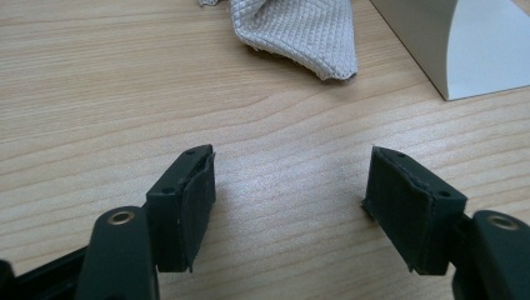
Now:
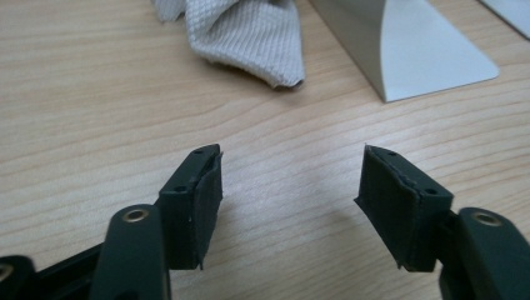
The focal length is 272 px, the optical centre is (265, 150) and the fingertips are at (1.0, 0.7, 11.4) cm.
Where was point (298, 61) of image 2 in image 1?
[351, 52]
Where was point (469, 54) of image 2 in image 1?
out of view
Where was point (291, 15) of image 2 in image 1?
[343, 1]
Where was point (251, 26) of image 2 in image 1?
[300, 12]
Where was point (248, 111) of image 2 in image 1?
[294, 105]
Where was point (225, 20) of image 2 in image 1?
[271, 4]
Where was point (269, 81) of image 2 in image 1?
[319, 73]
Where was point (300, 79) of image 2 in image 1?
[354, 72]
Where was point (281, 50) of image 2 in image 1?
[333, 39]
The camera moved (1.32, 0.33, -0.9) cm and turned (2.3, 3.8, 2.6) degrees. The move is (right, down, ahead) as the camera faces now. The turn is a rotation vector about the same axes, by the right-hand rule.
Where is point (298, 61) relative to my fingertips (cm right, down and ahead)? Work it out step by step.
Same point in image 1: (351, 52)
Lens distortion: small
With the camera's turn undone = (351, 52) rotated by (-2.3, -3.8, -2.6) degrees = (326, 63)
Shift in x = 326 - 298 = 28 px
Pixels from centre = 326 - 265 = 61 px
Depth = (focal length * move right - pixels from centre * move ahead) / shift = (272 * 1.32 - 61 * (-0.9)) / 28 = (359.04 - (-54.9)) / 28 = 413.94 / 28 = 14.8 cm
Right of the camera = (x - centre x) * depth / focal length = (298 - 265) * 14.8 / 272 = 1.8 cm
Down from the camera = (y - centre y) * depth / focal length = (61 - 150) * 14.8 / 272 = -4.8 cm
Offset = (right, down, depth) - fingertips = (1.8, -4.8, 14.8) - (1.0, 0.7, 11.4) = (0.8, -5.5, 3.4) cm
Between the fingers? no
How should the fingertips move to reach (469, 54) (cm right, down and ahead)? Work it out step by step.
Same point in image 1: out of view, so can't triangulate
Depth ≈ 17.3 cm
Right of the camera ≈ 13.1 cm
Down from the camera ≈ -6.2 cm
Offset = (right, down, depth) - fingertips = (13.1, -6.2, 17.3) - (1.0, 0.7, 11.4) = (12.1, -6.9, 5.9) cm
Between the fingers? no
